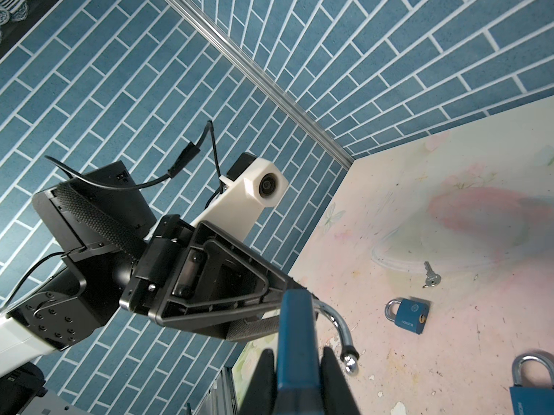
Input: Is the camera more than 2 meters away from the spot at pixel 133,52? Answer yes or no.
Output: no
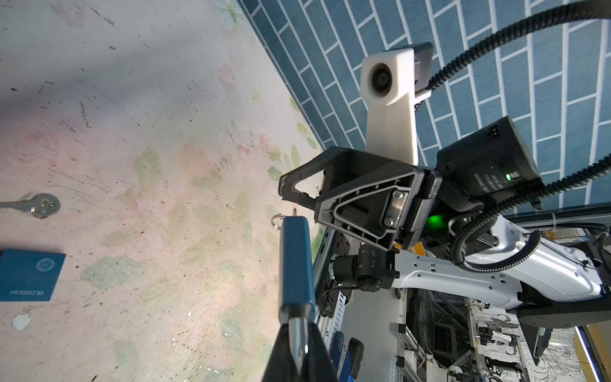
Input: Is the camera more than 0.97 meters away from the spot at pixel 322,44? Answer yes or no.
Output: no
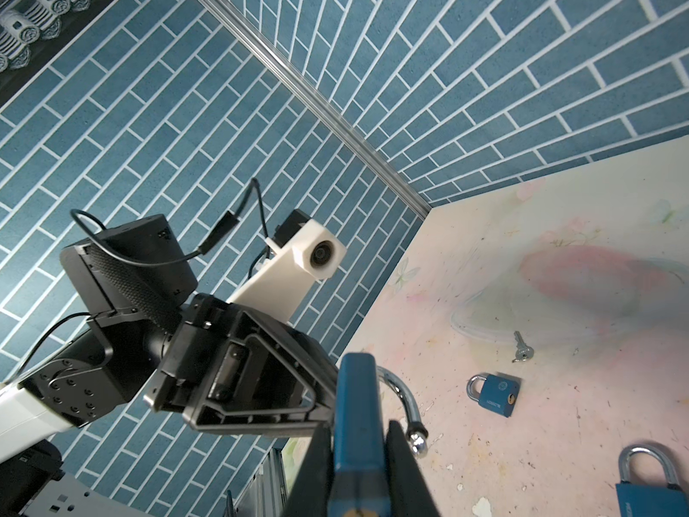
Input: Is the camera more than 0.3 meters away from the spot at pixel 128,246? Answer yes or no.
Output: no
